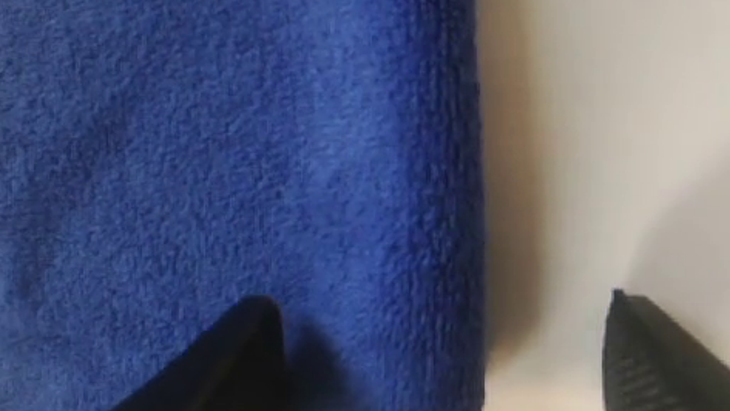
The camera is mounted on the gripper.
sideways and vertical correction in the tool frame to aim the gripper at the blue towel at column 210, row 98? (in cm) 3.7 to the left, 3.7 up
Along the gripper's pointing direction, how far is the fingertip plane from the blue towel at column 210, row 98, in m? 0.014
